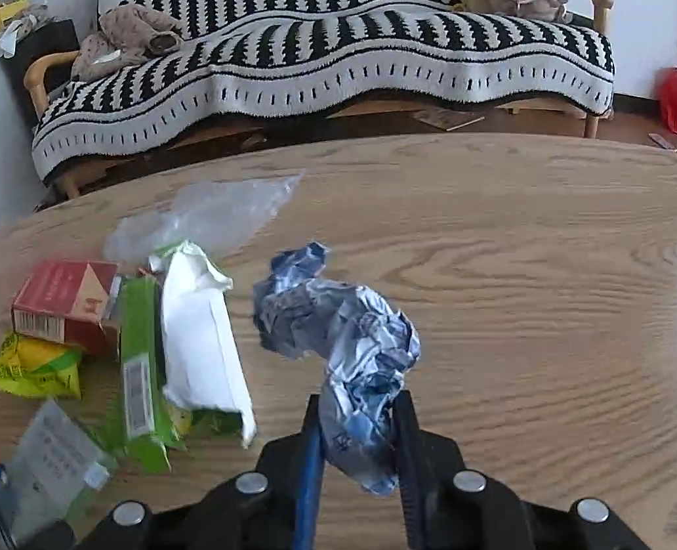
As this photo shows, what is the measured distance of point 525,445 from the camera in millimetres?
155

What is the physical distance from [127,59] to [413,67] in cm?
83.0

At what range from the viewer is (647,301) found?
203 millimetres

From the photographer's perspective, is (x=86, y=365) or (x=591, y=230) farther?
(x=591, y=230)

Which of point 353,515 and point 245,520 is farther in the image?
point 353,515

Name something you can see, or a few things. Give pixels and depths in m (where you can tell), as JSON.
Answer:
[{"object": "clear plastic bag", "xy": [208, 210]}, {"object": "white packet", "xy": [201, 338], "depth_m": 0.187}]

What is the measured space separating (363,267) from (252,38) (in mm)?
893

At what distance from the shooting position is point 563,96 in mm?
866

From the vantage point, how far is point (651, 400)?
0.512ft

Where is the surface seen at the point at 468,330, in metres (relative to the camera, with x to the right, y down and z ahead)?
(0.070, 0.029, 0.208)

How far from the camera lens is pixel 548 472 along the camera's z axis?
0.472 feet

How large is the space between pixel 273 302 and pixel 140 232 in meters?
0.18

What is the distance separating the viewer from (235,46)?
861 millimetres

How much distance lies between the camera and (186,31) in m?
1.17

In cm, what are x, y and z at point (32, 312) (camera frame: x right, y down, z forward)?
(-18.0, 1.7, 18.5)

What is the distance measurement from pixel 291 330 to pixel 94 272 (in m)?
0.17

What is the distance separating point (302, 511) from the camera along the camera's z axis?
0.07 meters

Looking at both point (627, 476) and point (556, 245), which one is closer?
point (627, 476)
